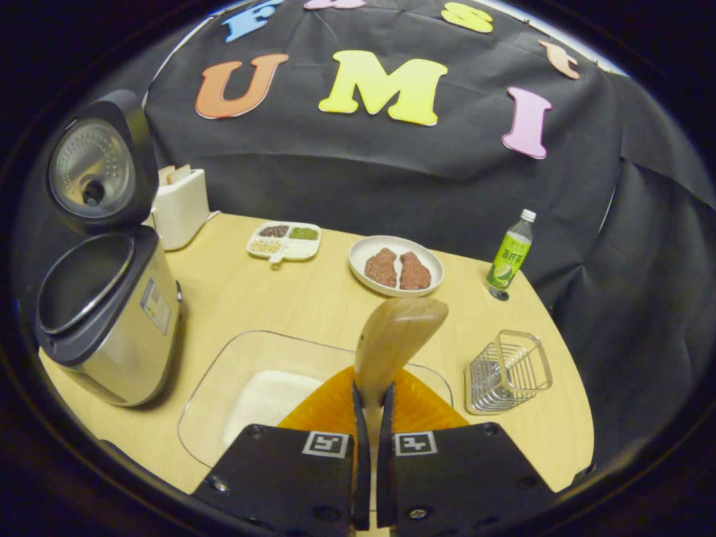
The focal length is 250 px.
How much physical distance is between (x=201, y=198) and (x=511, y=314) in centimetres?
80.1

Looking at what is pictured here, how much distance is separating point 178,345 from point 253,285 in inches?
7.33

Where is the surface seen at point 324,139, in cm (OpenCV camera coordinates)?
(-9.9, -41.5, 58.6)

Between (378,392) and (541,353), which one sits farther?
(541,353)

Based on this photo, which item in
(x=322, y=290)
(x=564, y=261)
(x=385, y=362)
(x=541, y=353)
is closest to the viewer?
(x=385, y=362)

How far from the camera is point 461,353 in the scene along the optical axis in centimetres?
32.4

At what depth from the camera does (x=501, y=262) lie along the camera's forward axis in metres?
0.45

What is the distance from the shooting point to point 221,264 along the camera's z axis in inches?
17.28

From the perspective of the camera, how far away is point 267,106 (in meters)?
0.51

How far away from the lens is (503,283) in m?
0.45

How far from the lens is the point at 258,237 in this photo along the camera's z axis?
20.56 inches

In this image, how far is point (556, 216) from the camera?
2.014 feet

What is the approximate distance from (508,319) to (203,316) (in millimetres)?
555

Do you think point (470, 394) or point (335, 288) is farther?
point (335, 288)

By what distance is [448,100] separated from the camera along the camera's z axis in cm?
48.9

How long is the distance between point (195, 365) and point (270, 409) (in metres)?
0.13

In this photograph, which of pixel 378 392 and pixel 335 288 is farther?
pixel 335 288

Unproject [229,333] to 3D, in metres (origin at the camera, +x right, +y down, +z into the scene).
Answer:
(-0.192, 0.107, 0.307)

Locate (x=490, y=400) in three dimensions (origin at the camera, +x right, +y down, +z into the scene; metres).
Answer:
(0.153, 0.174, 0.207)

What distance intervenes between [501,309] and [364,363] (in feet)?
1.45

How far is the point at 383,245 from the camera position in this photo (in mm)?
560

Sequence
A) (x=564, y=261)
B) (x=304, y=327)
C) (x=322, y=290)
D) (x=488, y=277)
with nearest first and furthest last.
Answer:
(x=304, y=327), (x=322, y=290), (x=488, y=277), (x=564, y=261)

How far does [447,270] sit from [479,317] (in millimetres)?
162
